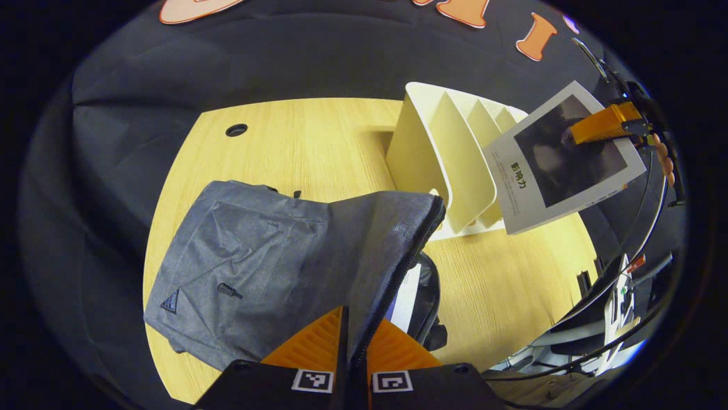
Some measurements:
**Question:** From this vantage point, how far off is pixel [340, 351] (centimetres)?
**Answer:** ~8.1cm.

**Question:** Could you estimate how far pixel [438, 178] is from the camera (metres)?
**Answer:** ~0.292m.

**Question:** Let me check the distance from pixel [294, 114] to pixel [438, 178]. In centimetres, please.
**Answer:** ~44.9cm.

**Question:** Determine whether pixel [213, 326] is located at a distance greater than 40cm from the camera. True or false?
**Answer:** False.

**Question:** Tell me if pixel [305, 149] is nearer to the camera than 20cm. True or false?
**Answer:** False.

